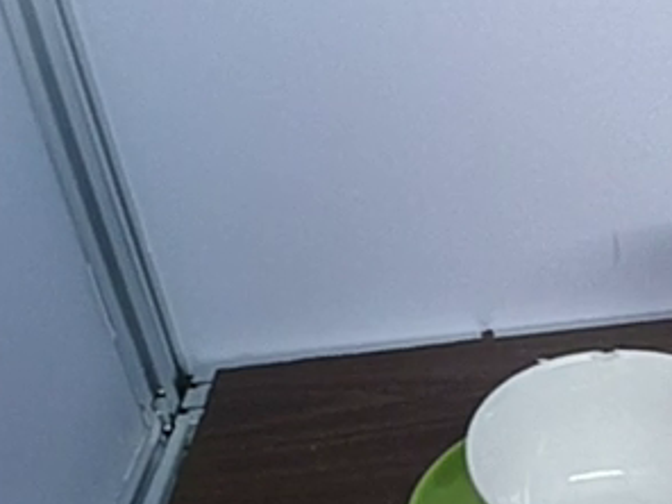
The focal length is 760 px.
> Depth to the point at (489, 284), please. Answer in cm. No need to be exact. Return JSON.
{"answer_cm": 50}
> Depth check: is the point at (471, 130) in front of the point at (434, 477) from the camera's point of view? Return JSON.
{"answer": false}
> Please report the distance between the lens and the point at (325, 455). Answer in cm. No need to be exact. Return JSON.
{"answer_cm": 39}
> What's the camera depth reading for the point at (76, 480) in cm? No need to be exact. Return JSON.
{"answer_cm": 40}
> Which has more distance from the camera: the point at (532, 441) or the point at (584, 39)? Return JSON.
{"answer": "point at (584, 39)"}
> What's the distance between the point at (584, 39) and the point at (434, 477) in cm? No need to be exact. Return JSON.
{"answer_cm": 27}
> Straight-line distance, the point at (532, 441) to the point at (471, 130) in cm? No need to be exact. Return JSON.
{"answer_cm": 22}
